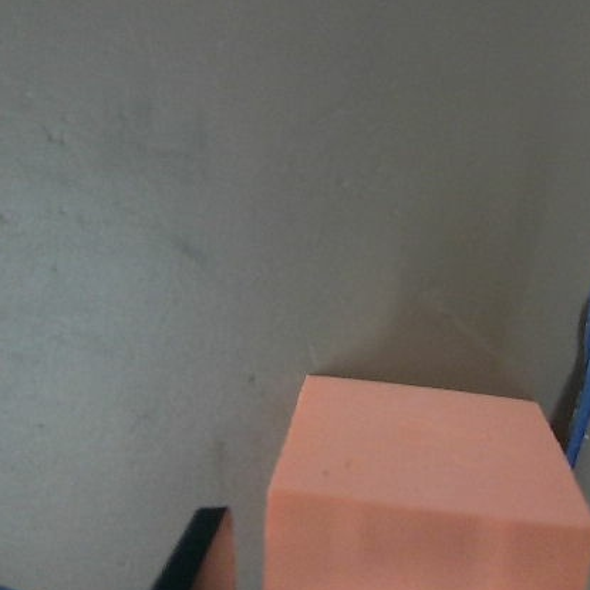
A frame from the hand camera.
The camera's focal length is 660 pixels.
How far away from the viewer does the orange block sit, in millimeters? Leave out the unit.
121
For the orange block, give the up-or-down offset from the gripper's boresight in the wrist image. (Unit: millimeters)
up: 21
